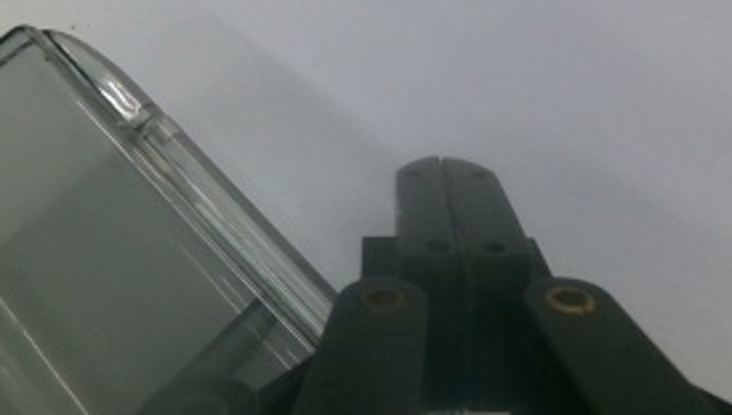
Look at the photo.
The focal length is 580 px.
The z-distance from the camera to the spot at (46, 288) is 5.1 in.
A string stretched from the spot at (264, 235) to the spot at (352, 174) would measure 1.0 in.
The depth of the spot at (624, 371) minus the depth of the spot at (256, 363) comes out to -2.4 in.
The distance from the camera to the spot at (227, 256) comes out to 5.1 in.
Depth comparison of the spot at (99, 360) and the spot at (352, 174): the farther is the spot at (352, 174).
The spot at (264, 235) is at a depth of 5.3 in.
